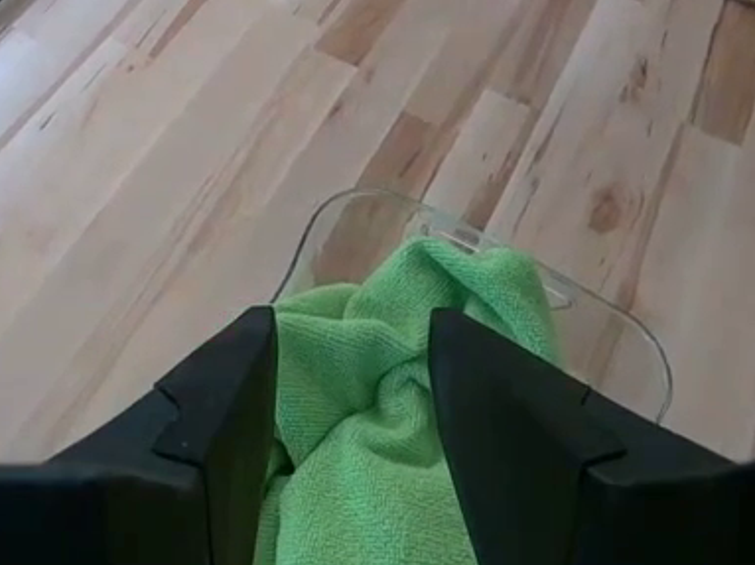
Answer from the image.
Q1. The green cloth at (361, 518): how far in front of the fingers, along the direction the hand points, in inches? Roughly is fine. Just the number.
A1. 4

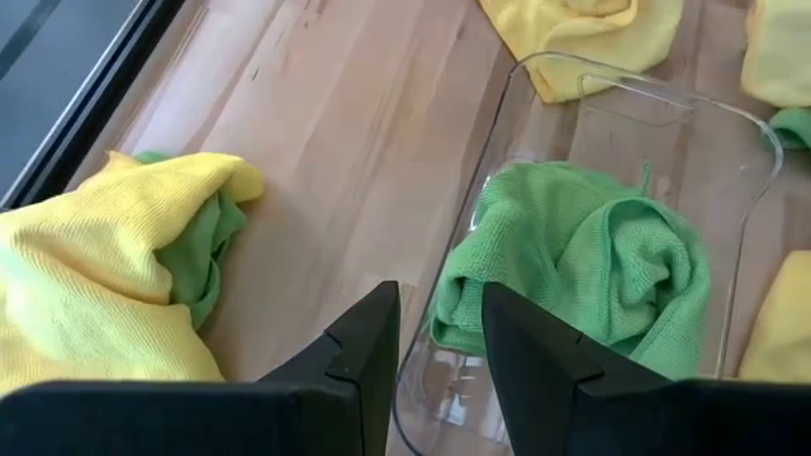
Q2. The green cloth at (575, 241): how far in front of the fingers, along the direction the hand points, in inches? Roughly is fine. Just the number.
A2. 6

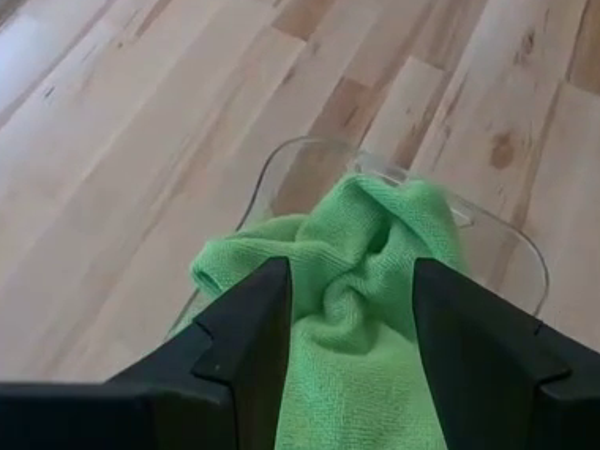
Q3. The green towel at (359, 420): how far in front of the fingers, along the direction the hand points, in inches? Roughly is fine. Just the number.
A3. 3

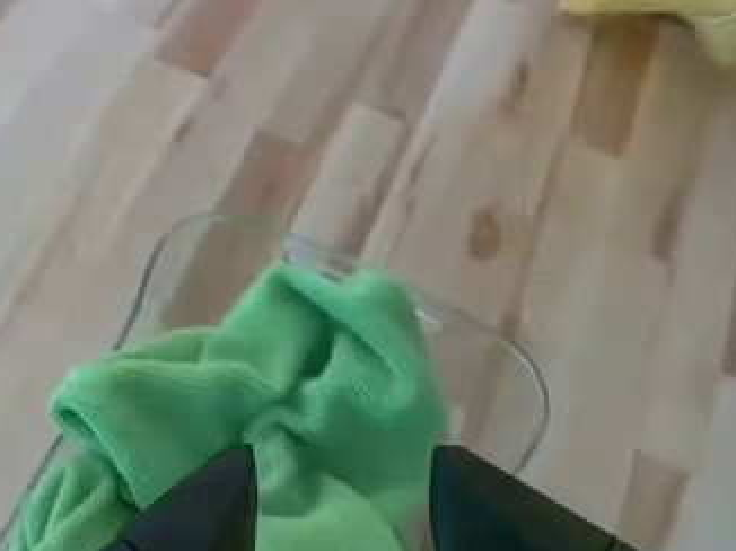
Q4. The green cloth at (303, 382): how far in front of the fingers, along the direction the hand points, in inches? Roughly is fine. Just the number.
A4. 7

